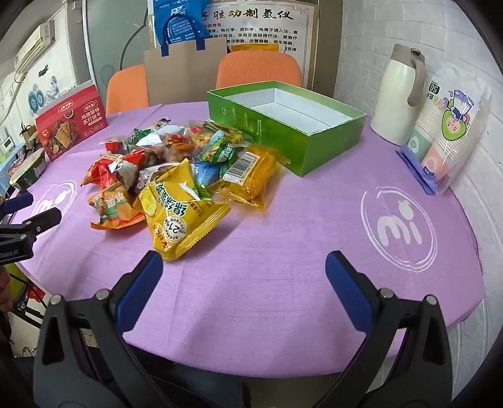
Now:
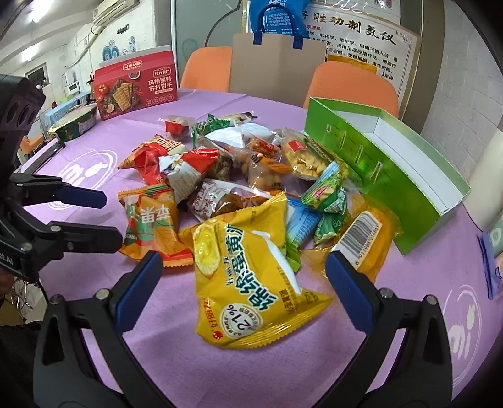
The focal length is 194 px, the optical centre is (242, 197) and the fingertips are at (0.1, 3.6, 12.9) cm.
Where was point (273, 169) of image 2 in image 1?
[180, 148]
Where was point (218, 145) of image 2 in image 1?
[144, 147]
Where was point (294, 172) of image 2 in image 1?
[196, 147]
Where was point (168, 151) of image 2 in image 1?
[113, 161]
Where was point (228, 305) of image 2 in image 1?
[164, 221]
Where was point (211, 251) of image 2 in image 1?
[150, 200]
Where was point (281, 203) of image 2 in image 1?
[185, 163]
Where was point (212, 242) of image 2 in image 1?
[150, 194]
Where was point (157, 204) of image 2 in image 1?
[114, 193]
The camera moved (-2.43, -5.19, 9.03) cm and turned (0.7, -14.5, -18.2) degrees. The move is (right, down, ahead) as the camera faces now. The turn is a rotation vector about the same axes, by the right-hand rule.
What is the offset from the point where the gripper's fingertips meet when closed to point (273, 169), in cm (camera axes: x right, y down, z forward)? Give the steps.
Match in image 1: (180, 148)
Lens distortion: too large to triangulate
Depth by eye ~ 17.3 cm
Right of the camera ~ 2.9 cm
Down from the camera ~ -2.6 cm
From the fingertips = (right, down, depth) - fingertips = (2.9, -2.6, 17.3) - (0.1, 3.6, 12.9) = (2.8, -6.2, 4.4) cm
Between the fingers? no
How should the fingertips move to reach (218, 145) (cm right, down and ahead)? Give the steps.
Match in image 1: (144, 147)
Lens distortion: too large to triangulate
Depth by eye ~ 20.5 cm
Right of the camera ~ -2.6 cm
Down from the camera ~ -5.7 cm
From the fingertips = (right, down, depth) - fingertips = (-2.6, -5.7, 20.5) - (0.1, 3.6, 12.9) = (-2.7, -9.3, 7.6) cm
Between the fingers? no
